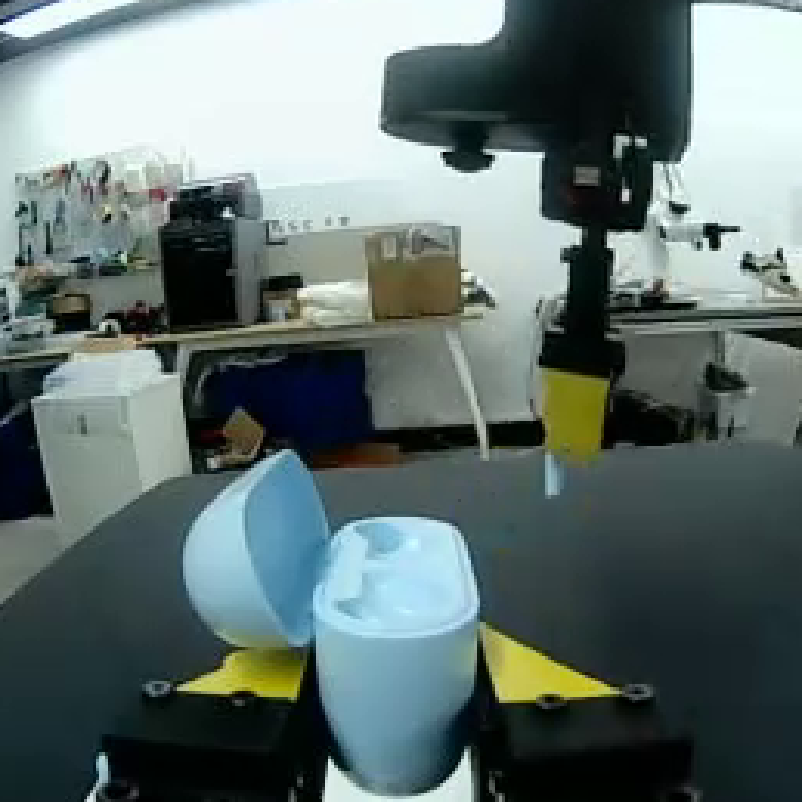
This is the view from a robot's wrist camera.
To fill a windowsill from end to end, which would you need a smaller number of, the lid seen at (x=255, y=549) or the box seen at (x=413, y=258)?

The box

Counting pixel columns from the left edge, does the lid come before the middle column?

Yes

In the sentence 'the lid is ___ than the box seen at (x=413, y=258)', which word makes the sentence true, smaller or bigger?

Smaller

